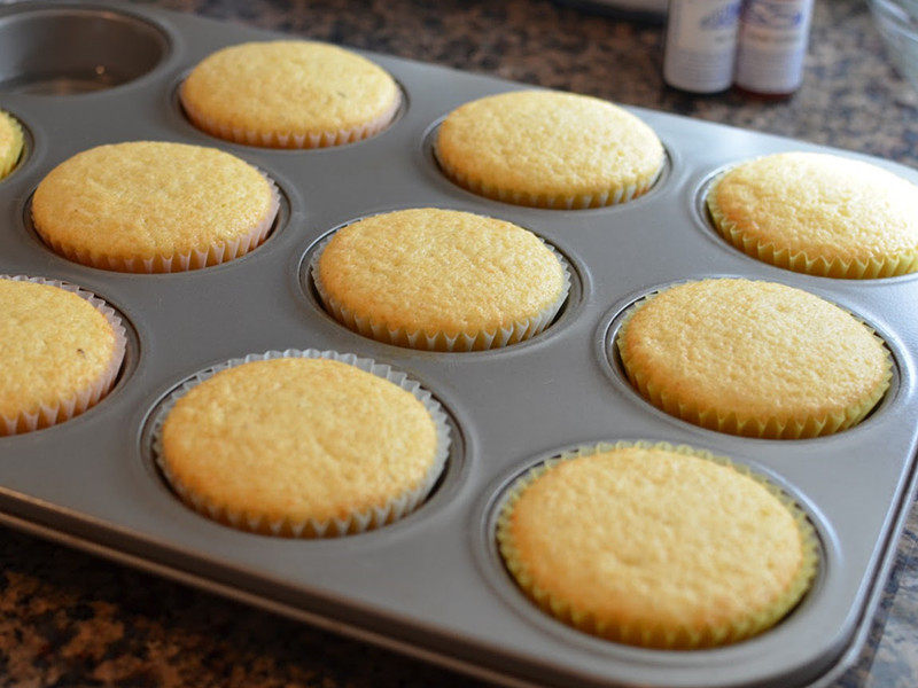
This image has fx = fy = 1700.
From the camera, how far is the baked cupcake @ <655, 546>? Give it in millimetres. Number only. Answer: 368
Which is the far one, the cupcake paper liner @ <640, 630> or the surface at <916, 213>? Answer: surface at <916, 213>
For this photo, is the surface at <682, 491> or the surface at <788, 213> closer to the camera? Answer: surface at <682, 491>
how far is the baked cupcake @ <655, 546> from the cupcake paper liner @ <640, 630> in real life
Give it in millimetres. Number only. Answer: 21
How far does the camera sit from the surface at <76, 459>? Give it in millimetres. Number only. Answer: 390
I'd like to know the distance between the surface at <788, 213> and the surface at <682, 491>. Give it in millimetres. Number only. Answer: 129
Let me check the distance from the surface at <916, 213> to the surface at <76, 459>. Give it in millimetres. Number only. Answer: 244
